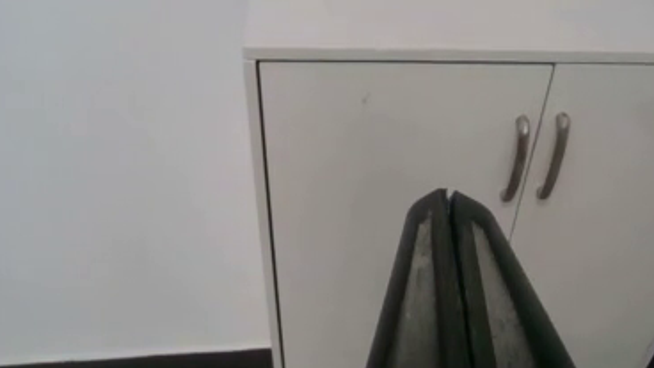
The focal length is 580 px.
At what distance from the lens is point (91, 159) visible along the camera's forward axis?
26.67 inches

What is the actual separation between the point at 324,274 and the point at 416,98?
0.554 feet

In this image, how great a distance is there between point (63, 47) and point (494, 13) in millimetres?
412

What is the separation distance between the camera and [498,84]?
1.293 feet

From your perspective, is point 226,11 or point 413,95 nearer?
point 413,95

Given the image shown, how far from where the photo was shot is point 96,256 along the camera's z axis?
756 millimetres

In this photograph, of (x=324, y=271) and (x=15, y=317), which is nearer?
(x=324, y=271)

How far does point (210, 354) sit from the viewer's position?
0.87 meters

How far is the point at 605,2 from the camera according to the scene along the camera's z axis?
18.45 inches

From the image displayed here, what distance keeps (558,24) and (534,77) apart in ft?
0.20

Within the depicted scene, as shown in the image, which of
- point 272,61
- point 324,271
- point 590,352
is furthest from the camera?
point 590,352

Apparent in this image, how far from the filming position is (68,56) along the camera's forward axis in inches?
24.11

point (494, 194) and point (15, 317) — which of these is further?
point (15, 317)

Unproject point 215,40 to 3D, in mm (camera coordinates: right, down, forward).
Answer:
(-106, -140, 606)

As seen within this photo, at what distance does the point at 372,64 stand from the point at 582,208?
0.738ft

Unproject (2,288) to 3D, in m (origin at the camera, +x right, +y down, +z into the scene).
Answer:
(-0.404, 0.134, 0.779)

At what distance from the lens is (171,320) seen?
830 millimetres

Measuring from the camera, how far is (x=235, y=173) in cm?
69.5

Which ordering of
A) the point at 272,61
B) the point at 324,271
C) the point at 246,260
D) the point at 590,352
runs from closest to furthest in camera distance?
the point at 272,61
the point at 324,271
the point at 590,352
the point at 246,260

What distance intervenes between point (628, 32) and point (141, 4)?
431 mm

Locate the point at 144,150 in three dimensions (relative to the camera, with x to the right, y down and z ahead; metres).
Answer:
(-0.196, -0.035, 0.672)

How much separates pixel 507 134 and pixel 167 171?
16.19 inches

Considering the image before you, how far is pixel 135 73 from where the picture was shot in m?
0.62
